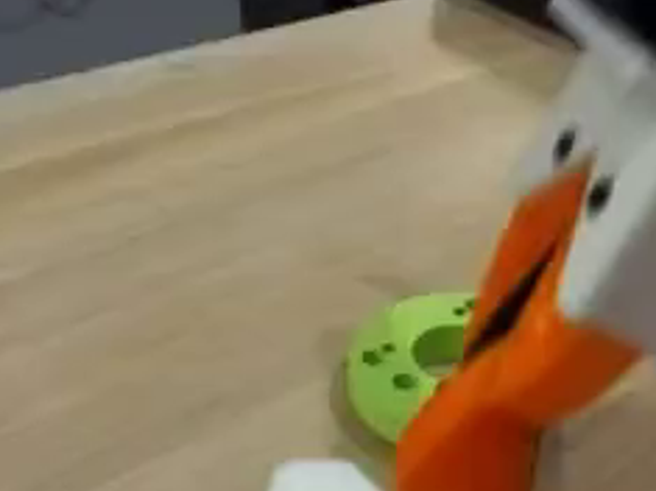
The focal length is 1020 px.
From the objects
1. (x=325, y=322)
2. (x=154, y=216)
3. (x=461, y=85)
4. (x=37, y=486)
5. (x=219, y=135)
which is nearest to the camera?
(x=37, y=486)

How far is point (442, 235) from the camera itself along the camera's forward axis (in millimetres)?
525

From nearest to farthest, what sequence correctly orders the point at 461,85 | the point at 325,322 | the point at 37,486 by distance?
the point at 37,486
the point at 325,322
the point at 461,85

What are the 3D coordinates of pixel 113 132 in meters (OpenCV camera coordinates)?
(-0.114, -0.061, 0.610)

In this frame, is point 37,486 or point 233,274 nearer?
point 37,486

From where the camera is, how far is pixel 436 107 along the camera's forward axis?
0.65 metres

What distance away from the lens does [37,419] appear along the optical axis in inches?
16.34

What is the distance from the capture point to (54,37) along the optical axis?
5.166 feet

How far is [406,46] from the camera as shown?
28.53 inches

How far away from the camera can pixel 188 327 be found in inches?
18.23

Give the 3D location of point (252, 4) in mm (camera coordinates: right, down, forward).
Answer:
(-187, -649, 2952)

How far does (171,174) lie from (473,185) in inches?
6.29

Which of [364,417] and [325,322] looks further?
[325,322]

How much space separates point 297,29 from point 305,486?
63.4cm

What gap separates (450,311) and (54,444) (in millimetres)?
163

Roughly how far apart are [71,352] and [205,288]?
6.7 centimetres

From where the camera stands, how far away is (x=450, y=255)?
50.9cm

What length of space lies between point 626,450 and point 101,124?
0.36m

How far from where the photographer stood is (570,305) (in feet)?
0.76

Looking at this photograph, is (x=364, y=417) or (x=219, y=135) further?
(x=219, y=135)

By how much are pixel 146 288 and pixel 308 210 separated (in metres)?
0.10

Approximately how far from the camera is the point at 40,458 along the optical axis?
1.304 feet

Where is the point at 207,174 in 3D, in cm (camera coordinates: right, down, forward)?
(-6.1, -3.7, 57.4)
